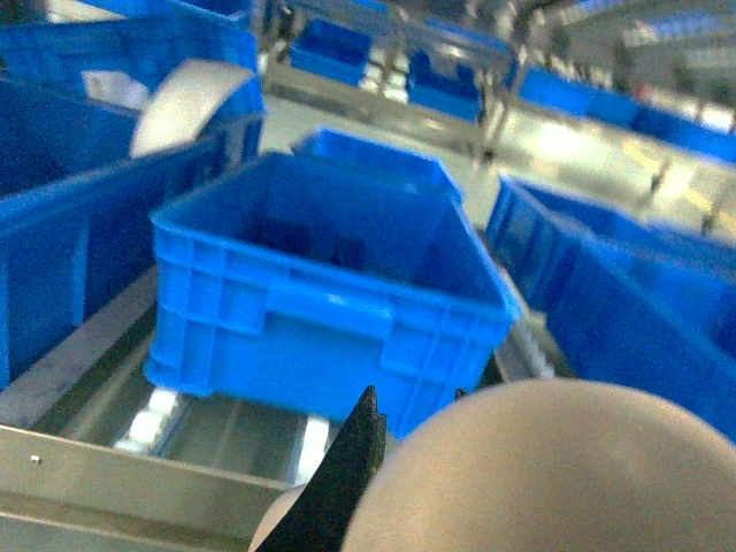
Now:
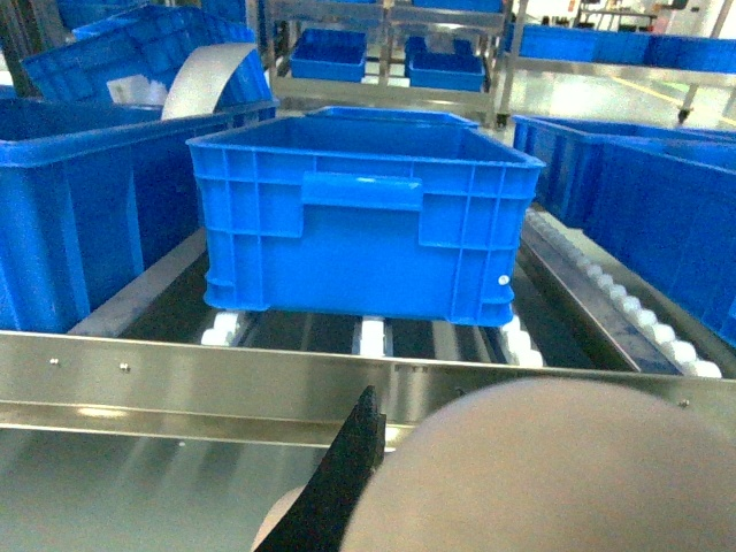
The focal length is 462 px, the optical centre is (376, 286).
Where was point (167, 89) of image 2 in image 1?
[149, 94]
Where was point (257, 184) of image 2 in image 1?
[221, 279]
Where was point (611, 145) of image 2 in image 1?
[586, 252]
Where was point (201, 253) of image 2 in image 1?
[151, 305]
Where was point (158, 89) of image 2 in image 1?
[139, 90]
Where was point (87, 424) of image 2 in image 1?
out of view
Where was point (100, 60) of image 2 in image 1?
[81, 47]
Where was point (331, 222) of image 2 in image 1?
[293, 328]
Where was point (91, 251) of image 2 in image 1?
[23, 314]
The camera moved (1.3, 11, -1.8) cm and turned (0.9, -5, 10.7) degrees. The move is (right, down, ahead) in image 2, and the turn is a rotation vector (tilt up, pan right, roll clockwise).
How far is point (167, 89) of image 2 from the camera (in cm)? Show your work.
Same point in image 1: (149, 94)
Lens distortion: small
Corrected for the turn = (149, 94) rotated by (-0.9, 5, -10.7) degrees = (169, 150)
Shift in y = 150 − 89 = 61 px
Pixels from centre = 150 − 286 = -136 px
Depth = (focal length × move down − pixels from centre × move ahead) / shift = (462 × 11 − (-136) × (-1.8)) / 61 = (5082 − 244.8) / 61 = 4837.2 / 61 = 79.3 cm
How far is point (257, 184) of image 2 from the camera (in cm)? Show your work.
Same point in image 1: (221, 279)
Lens distortion: small
Corrected for the turn = (221, 279) rotated by (-0.9, 5, -10.7) degrees = (266, 311)
Shift in y = 311 − 184 = 127 px
Pixels from centre = 311 − 286 = 25 px
Depth = (focal length × move down − pixels from centre × move ahead) / shift = (462 × 11 − 25 × (-1.8)) / 127 = (5082 − (-45)) / 127 = 5127 / 127 = 40.4 cm
